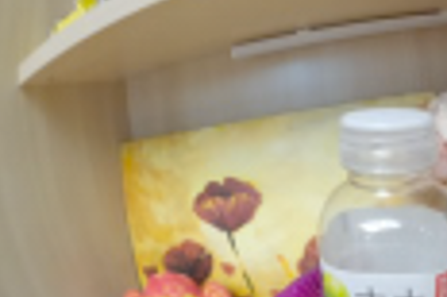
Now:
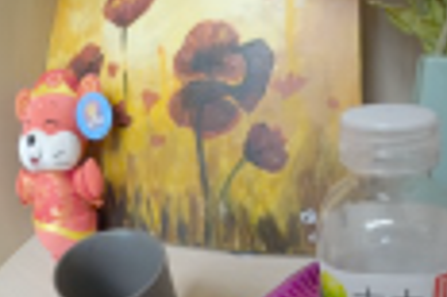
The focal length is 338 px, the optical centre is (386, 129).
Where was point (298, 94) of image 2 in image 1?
hidden
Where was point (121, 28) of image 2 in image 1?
[225, 233]
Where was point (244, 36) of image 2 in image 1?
hidden
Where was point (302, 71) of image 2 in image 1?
hidden
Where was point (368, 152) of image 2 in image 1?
moved
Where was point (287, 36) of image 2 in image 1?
hidden
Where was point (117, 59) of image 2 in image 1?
[231, 261]
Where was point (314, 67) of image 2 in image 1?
hidden
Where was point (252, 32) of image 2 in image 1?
hidden
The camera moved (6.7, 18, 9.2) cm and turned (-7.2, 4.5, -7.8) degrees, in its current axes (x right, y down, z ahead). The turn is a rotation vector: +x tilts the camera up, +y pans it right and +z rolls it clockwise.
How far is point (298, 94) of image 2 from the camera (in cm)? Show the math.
In image 1: hidden, so can't triangulate
Depth ≈ 31.6 cm
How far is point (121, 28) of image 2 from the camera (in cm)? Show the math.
In image 1: (225, 233)
Lens distortion: too large to triangulate
Depth ≈ 30.1 cm
